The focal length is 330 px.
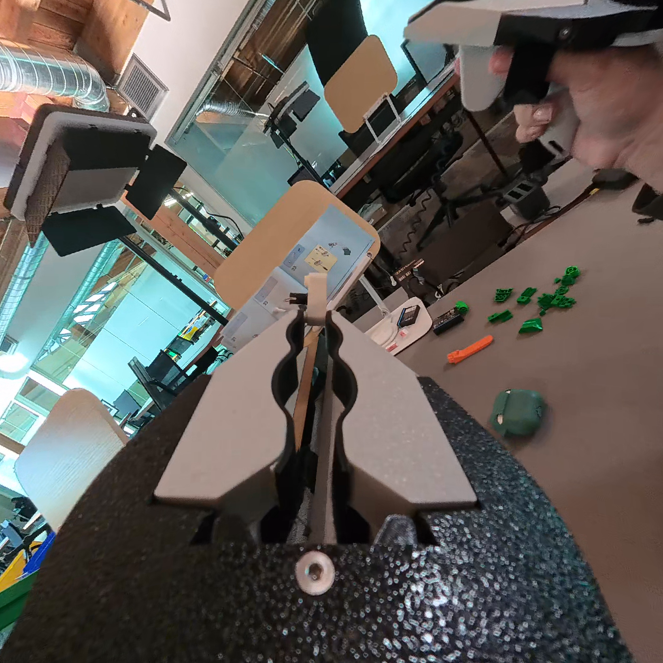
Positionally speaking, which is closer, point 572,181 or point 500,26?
point 500,26

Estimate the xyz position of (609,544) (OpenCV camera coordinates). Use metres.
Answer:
(0.227, 0.176, 0.276)

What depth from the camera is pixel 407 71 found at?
344.3 centimetres

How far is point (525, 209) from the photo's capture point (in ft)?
2.199

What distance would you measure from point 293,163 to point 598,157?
4.056m

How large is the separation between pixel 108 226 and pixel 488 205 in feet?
2.759

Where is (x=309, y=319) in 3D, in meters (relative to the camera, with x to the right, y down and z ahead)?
(-0.010, -0.004, 0.136)

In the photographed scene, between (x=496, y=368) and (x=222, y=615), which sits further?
(x=496, y=368)

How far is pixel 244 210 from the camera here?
4.091 metres

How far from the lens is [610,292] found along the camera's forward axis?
1.458 ft

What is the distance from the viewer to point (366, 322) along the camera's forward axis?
89.8cm

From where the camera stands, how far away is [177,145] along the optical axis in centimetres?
374.6

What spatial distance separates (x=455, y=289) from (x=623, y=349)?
0.349m

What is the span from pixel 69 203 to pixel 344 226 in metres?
0.552

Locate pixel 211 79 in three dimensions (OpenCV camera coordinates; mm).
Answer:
(-1279, -2612, 3459)

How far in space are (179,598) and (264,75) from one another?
4910 mm

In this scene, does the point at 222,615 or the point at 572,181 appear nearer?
the point at 222,615

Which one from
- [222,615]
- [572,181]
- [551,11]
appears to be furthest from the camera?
[572,181]

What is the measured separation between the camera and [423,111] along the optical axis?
1587mm

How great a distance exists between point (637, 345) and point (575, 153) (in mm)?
233

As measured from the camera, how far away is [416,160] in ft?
7.885

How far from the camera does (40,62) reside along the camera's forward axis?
6.632ft

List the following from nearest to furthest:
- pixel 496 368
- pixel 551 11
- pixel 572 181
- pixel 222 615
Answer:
1. pixel 222 615
2. pixel 551 11
3. pixel 496 368
4. pixel 572 181
